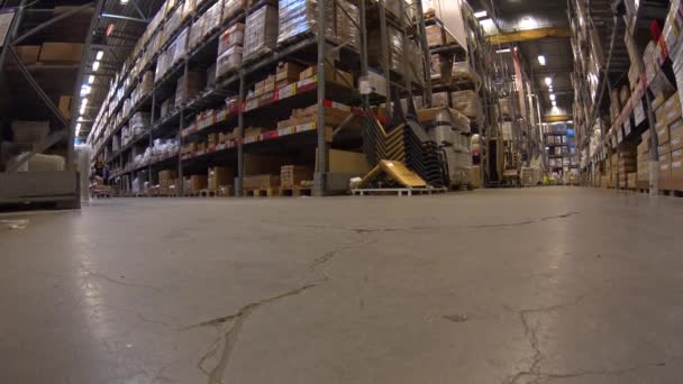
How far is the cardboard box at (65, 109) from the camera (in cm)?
305.5
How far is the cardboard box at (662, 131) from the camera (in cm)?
363.7
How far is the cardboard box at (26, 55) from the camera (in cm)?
289.5
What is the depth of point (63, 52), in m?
2.975
